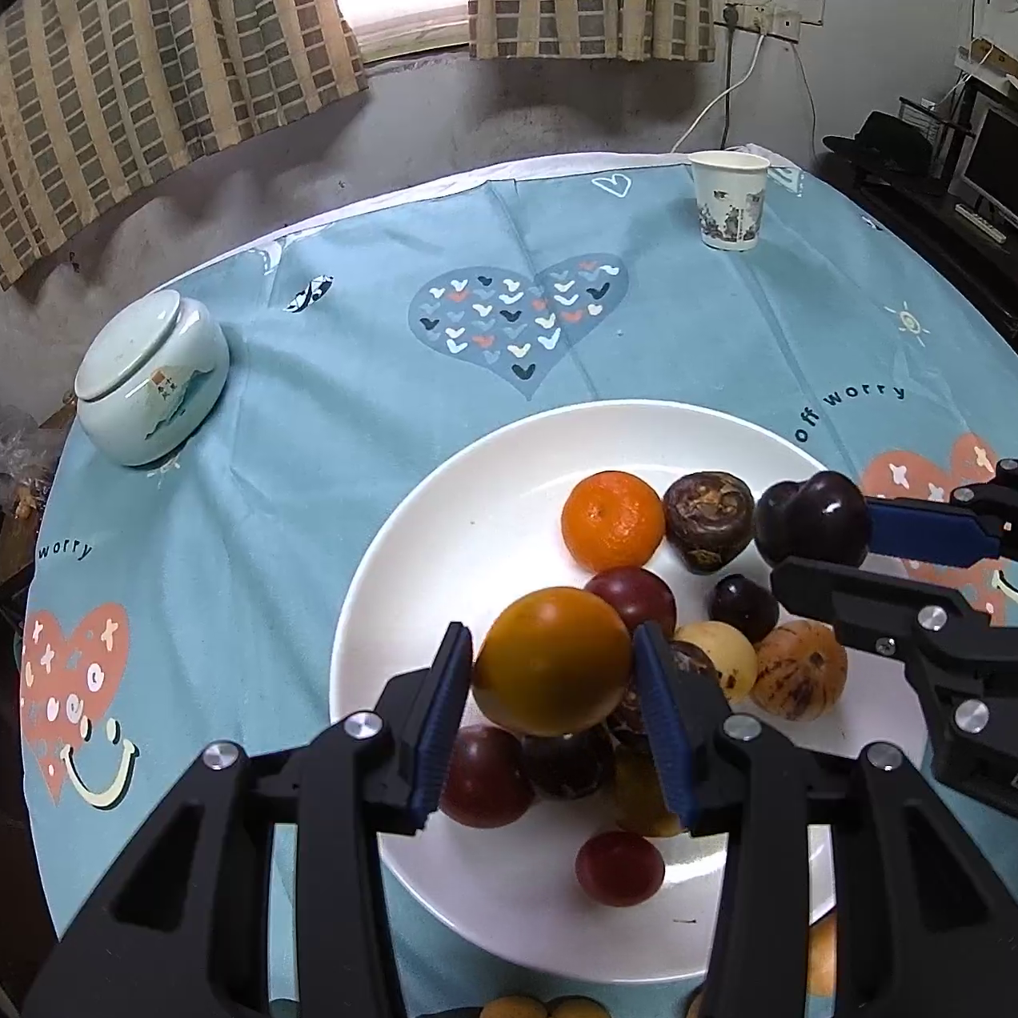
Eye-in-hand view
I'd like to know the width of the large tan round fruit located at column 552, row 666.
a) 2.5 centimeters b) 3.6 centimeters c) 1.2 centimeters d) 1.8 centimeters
b
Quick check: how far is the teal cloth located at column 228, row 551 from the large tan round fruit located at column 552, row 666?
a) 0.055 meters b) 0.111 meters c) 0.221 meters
c
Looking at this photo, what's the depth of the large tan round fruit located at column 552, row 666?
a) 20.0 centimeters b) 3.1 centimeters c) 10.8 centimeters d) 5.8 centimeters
c
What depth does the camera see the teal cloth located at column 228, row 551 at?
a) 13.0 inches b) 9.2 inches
b
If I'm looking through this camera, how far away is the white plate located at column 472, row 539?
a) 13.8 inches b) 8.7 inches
b
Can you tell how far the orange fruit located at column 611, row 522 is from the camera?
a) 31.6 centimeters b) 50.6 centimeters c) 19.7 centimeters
c
